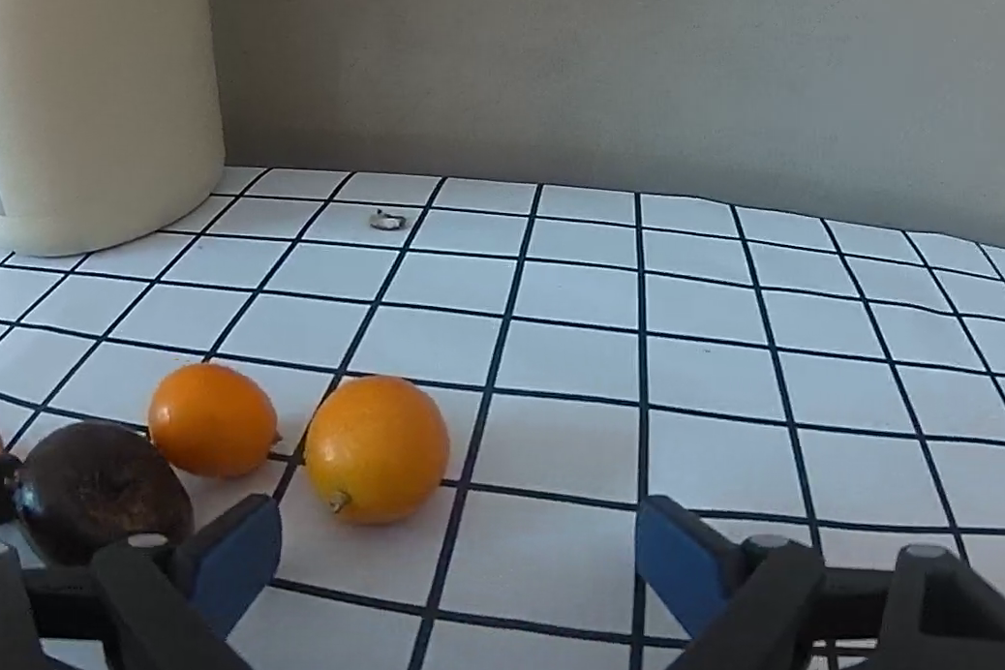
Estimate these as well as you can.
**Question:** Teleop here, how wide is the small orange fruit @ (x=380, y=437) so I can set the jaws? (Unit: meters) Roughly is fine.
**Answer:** approx. 0.04 m

